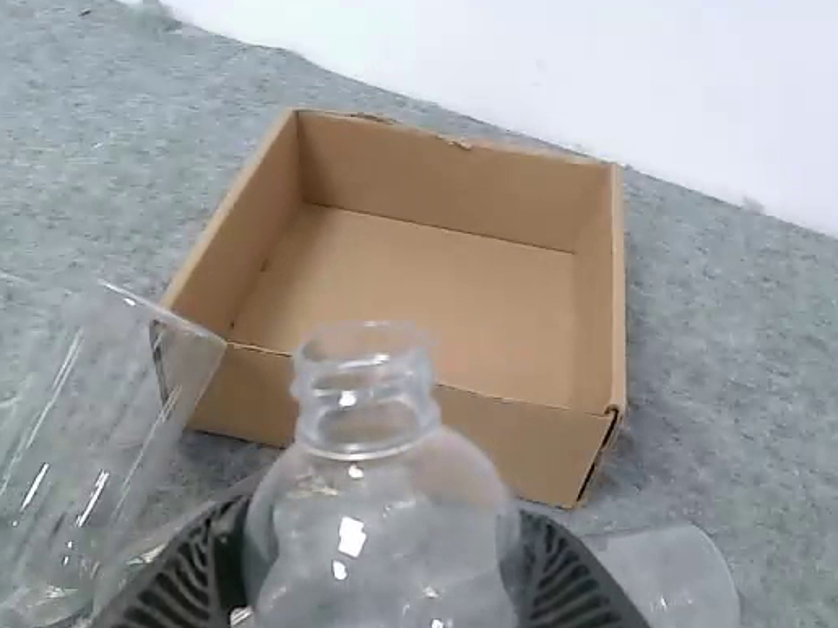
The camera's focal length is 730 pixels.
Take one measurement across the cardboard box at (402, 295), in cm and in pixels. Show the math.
Real span ~ 15.4 cm
Endpoints: (192, 251), (624, 343)
Span in the image = sqrt((624 - 192)**2 + (343 - 251)**2) = 442 px
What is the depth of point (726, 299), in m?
0.356
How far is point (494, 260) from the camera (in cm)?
35.7
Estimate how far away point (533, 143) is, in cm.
44.5
